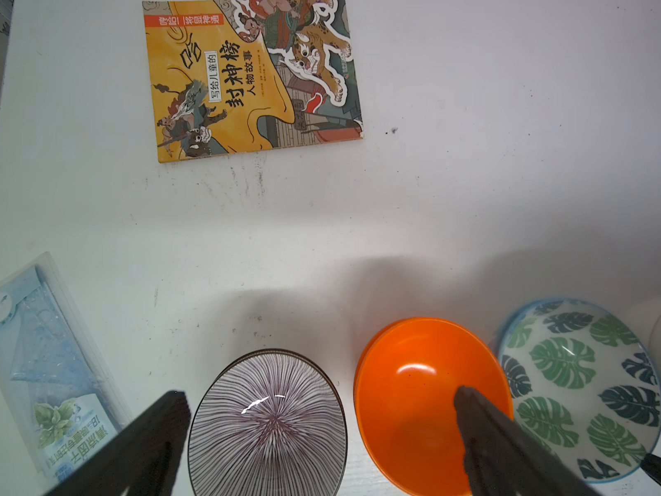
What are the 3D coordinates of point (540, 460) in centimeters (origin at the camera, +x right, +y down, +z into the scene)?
(4.8, 4.5, 6.5)

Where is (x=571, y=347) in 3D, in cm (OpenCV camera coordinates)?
(21.8, 8.4, 25.9)

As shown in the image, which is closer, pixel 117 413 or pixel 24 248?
pixel 117 413

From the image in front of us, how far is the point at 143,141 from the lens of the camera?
30.5 cm

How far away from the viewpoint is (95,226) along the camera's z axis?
0.29 metres

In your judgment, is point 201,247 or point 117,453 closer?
point 117,453

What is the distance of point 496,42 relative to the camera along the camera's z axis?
0.35 metres

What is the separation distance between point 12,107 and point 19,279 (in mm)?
189

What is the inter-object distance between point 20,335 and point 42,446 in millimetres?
101

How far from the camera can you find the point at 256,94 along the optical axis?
31.1 cm

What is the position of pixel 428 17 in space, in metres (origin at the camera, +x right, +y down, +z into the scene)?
(0.121, -0.269, 0.347)

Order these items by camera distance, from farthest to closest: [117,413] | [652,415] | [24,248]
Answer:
[24,248] > [117,413] > [652,415]

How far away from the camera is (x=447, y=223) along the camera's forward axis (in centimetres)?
30.5

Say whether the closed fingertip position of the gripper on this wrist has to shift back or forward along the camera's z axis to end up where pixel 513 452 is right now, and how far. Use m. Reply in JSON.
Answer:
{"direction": "back", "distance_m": 0.026}

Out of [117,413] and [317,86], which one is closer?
[117,413]

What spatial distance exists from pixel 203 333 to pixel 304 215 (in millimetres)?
152

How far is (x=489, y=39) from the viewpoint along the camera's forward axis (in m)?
0.35

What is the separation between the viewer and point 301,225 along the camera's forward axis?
11.72 inches

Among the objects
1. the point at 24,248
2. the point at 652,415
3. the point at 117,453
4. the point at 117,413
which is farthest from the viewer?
the point at 24,248

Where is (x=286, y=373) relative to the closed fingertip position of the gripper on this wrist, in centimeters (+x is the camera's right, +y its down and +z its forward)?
(-3.6, 5.2, 14.6)

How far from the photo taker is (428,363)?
0.25 m

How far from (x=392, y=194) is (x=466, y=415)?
242 mm

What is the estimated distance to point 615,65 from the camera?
0.35m

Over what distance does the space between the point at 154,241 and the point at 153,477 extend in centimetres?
25.8

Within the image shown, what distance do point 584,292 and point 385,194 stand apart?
22.8 cm

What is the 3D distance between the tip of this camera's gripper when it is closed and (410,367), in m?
0.18

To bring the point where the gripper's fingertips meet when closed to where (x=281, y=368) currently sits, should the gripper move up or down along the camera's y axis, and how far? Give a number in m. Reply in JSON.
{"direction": "down", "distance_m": 0.046}
